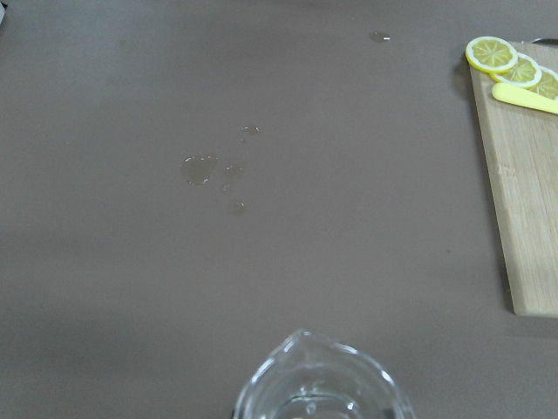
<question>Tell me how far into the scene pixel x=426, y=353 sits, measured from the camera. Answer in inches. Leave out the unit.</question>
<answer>13.8</answer>
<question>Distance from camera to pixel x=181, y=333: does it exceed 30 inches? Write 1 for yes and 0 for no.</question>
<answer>0</answer>
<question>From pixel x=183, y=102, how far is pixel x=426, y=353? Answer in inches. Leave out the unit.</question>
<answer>13.9</answer>
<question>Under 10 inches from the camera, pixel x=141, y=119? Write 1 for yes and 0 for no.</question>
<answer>0</answer>
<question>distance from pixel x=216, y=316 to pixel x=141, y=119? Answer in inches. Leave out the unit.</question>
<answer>9.0</answer>
